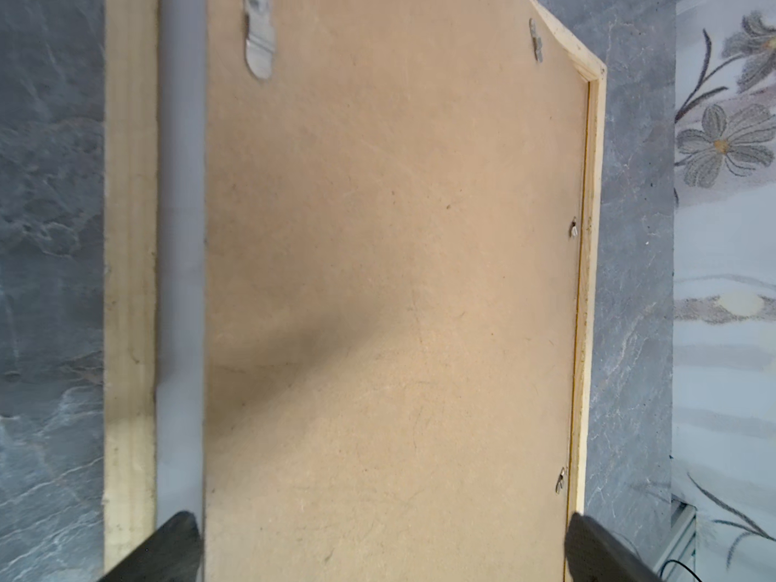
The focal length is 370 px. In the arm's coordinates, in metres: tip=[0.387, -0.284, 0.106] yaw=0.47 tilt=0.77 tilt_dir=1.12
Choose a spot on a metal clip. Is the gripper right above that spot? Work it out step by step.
Metal clip: pixel (265, 59)
Where the gripper would land: (285, 460)
Gap right in the picture ≈ -0.006 m
Gap up in the picture ≈ 0.141 m
Picture right, in the arm's axes = (cos(yaw), sin(yaw)) = (cos(0.47), sin(0.47)) = (0.892, 0.453)
Picture up, in the arm's axes = (-sin(yaw), cos(yaw)) = (-0.453, 0.892)
Move = gap right × picture right + gap up × picture up = -0.006 × (0.892, 0.453) + 0.141 × (-0.453, 0.892) = (-0.069, 0.123) m
Target = tip + move = (0.387, -0.284) + (-0.069, 0.123) = (0.318, -0.161) m
Length of the move = √((-0.069)² + 0.123²) = 0.141 m
Lined up (within 0.02 m)? 0.141 ≥ 0.02, so no
